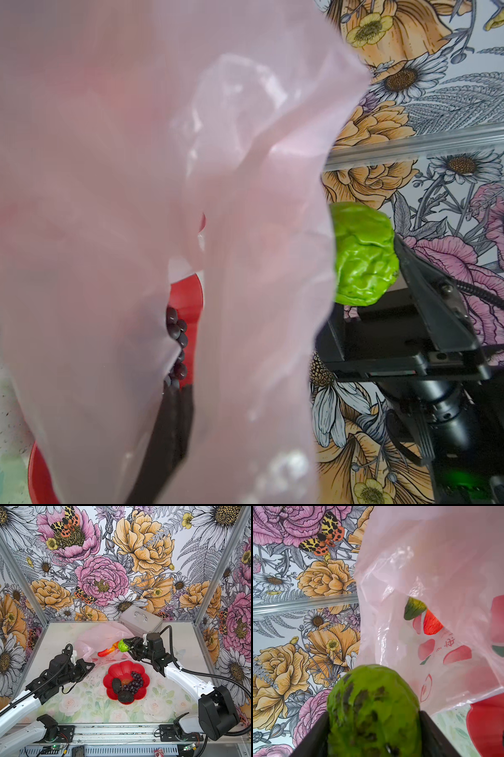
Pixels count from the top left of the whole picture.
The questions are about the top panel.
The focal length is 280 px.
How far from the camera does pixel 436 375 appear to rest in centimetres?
24.5

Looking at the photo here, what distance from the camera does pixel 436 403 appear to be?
26.9 centimetres

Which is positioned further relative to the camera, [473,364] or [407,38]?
[407,38]

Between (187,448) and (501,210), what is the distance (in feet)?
2.88

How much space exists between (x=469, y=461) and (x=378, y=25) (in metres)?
0.58

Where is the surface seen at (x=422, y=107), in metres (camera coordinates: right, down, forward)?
(0.360, -0.299, 0.727)

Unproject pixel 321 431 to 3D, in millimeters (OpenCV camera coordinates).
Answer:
(152, 394, 741)

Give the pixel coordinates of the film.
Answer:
(72, 174)

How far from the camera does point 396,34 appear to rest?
0.56 m

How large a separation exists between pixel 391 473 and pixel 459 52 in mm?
767

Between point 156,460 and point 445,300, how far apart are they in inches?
9.41

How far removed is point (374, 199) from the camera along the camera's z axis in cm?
84.6

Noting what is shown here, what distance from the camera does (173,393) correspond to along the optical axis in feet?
0.28

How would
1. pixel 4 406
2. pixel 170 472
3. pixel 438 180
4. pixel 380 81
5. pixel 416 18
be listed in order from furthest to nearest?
pixel 438 180 > pixel 380 81 > pixel 416 18 > pixel 4 406 > pixel 170 472

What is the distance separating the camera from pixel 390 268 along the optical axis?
21.1 cm

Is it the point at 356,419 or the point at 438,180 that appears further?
the point at 438,180

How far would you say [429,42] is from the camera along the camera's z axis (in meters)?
0.58

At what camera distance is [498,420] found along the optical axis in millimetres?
273
